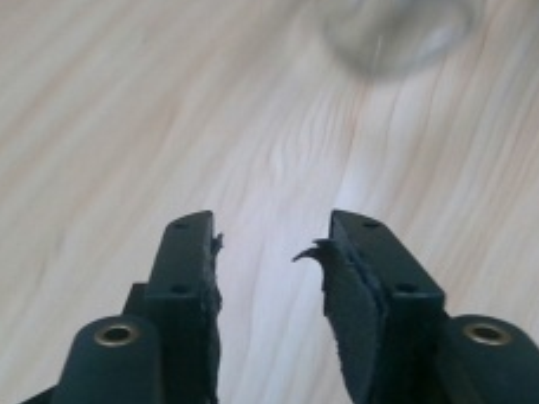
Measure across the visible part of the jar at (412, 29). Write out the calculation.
True span ≈ 7.9 cm
Edges: (322, 29), (471, 29)
Span in the image = 471 - 322 = 149 px
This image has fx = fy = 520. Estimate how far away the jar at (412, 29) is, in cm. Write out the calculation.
Distance = focal length · true span / span in the image = 520 · 7.9 / 149 = 27.6 cm
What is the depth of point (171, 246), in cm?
10.1
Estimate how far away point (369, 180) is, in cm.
23.6
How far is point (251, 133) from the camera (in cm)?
27.0
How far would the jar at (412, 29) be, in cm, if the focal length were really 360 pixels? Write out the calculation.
Distance = focal length · true span / span in the image = 360 · 7.9 / 149 = 19.1 cm
